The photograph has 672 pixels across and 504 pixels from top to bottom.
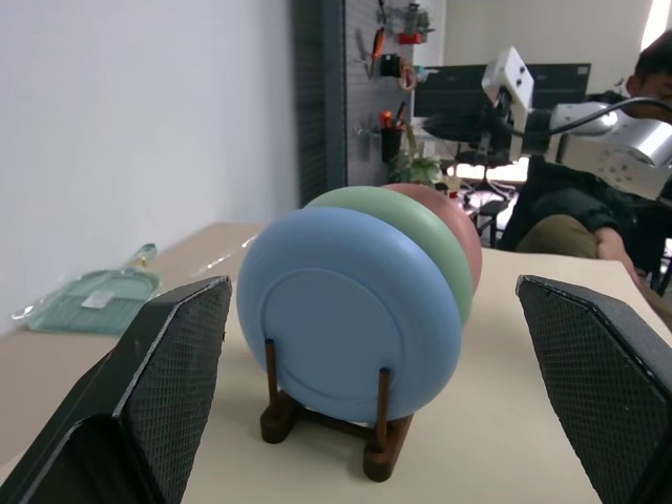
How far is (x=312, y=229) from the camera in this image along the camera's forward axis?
278 mm

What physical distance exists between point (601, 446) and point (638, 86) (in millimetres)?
1160

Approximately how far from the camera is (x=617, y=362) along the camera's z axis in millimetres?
67

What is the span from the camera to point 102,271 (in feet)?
2.195

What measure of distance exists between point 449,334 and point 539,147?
0.805 ft

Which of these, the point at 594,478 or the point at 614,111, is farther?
the point at 614,111

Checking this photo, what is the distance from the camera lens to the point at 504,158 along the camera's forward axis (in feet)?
1.361

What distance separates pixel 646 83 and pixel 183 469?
119.3cm

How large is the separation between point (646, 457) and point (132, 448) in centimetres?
7.6

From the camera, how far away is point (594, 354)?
2.85 inches

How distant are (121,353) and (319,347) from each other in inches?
9.58

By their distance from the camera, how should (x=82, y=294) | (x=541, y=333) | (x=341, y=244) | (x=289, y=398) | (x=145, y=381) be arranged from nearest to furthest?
(x=145, y=381), (x=541, y=333), (x=341, y=244), (x=289, y=398), (x=82, y=294)

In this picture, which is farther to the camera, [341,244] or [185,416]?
[341,244]

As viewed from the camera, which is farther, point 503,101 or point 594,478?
point 503,101

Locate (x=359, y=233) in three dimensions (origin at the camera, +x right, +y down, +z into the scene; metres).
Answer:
(0.015, -0.013, 0.271)

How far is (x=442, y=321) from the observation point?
26.7cm

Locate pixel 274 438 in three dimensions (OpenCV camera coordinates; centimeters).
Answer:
(-5.3, 15.8, 34.9)

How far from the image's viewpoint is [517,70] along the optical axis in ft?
1.272

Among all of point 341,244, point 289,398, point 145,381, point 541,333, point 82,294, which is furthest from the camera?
point 82,294

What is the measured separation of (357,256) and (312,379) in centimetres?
11.2

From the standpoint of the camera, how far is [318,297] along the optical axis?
289mm

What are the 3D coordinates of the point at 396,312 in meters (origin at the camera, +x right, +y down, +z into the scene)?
(0.039, 0.039, 0.271)

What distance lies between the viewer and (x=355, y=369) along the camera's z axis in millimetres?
298
